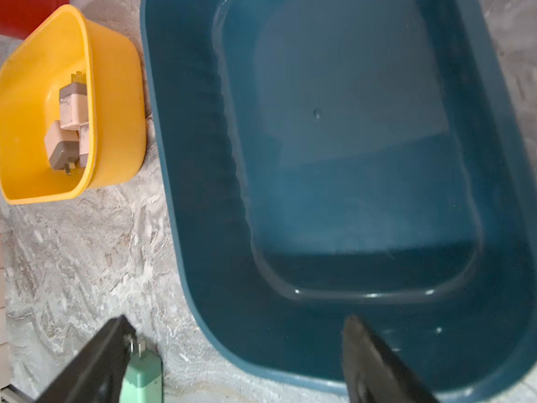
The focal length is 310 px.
Q: Where does the green plug sit relative to the end effector, in its frame, along all three axes? Measure in mm.
A: 89 mm left / 209 mm down / 104 mm forward.
Q: Lining up with the yellow tray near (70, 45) — what's the left/right and up/down move for the gripper? Measure in mm.
A: 189 mm left / 39 mm up.
Q: tcp to the dark blue plastic storage bin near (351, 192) along the approach axis, how far
Measure in mm.
A: Approximately 100 mm.
Q: how much to nudge the hand left or right for the dark blue plastic storage bin
Measure in mm.
A: 68 mm right.
Q: Along the approach direction, how far is the yellow tray past the fingertips? Measure in mm.
A: Approximately 297 mm.
